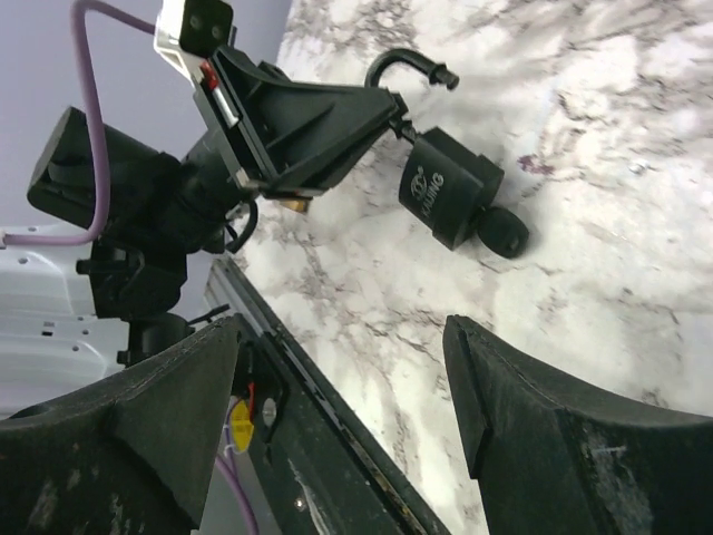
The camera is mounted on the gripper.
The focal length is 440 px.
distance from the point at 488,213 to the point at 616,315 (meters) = 0.080
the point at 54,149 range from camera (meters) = 0.259
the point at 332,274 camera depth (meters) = 0.403
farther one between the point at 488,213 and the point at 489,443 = point at 488,213
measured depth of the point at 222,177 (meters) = 0.292
